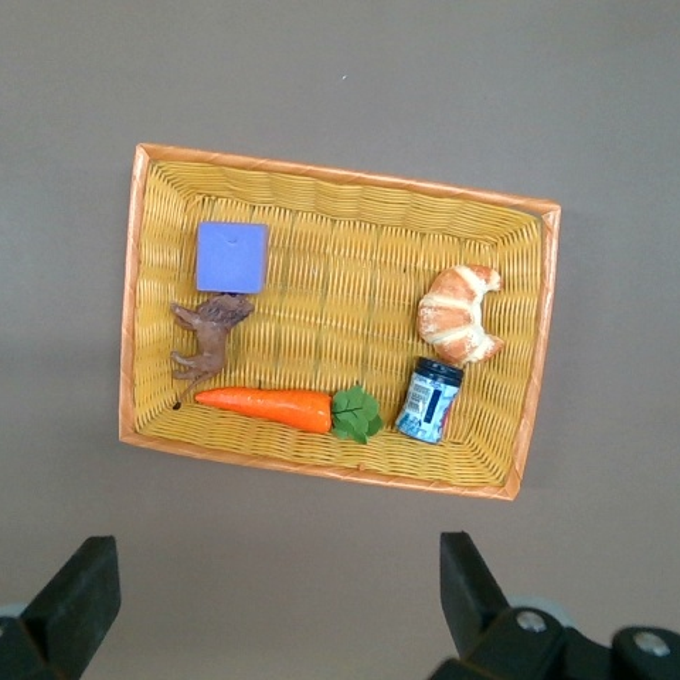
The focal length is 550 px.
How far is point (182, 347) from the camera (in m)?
0.56
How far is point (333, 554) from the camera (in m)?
0.60
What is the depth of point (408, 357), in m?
0.57
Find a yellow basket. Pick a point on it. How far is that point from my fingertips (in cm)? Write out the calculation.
Where the fingertips would meet: at (281, 541), depth ~ 16.4 cm
Yellow basket: at (138, 313), depth ~ 51.2 cm
Forward = object depth - fingertip depth = 51.2 - 16.4 = 34.8 cm
Right of the fingertips ~ -15.7 cm
Down from the fingertips ~ -8.6 cm
Total distance = sqrt(forward**2 + right**2 + down**2) = sqrt(34.8**2 + (-15.7)**2 + (-8.6)**2) = 39.1 cm
